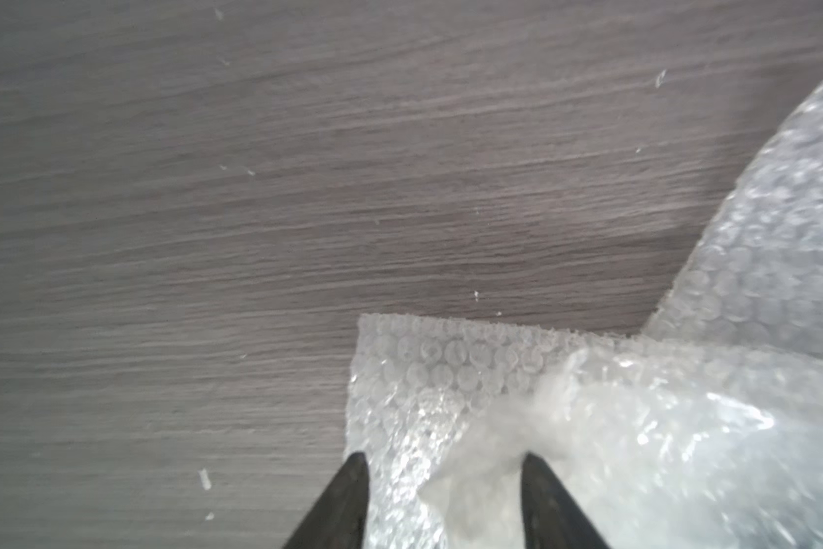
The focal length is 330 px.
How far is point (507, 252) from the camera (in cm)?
14.1
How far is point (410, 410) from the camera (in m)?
0.14
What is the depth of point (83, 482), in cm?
17.0
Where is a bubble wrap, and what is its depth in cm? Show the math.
Position in the image: (789, 278)
Edge pixels: (773, 345), (802, 103)
Size in the image = sqrt((802 - 773)^2 + (345 - 103)^2) = 244 px
True size ≈ 8.5 cm
Depth = focal length * true size / size in the image = 330 * 8.5 / 244 = 11.5 cm
